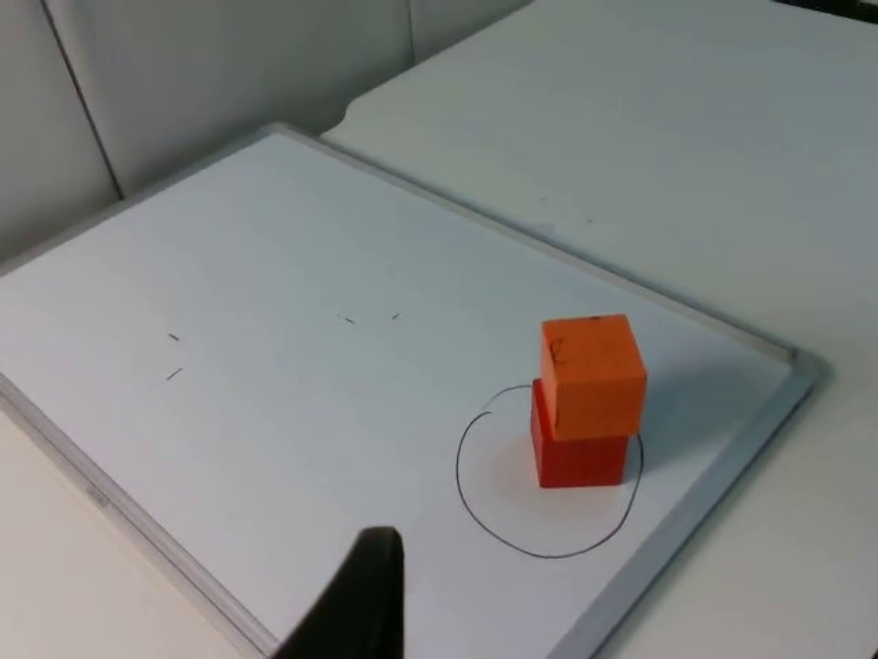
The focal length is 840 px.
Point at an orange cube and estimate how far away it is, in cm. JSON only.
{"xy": [593, 371], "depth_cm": 46.1}
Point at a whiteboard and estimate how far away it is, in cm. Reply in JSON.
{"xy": [266, 356], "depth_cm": 63.1}
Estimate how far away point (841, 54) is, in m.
0.946
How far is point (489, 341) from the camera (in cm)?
62.9
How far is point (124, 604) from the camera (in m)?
0.494
